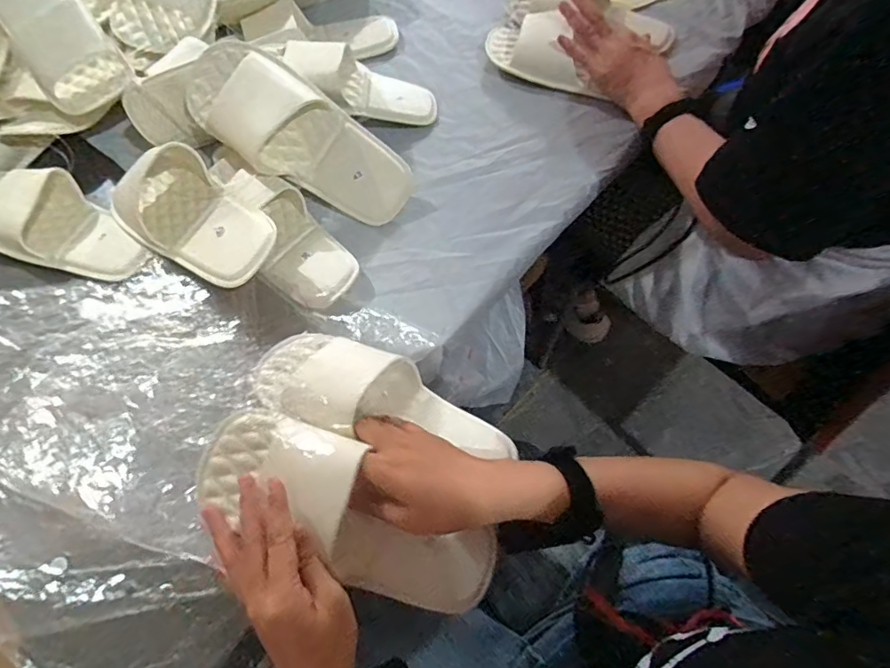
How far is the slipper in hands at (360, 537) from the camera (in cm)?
40.1
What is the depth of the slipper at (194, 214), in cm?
55.4
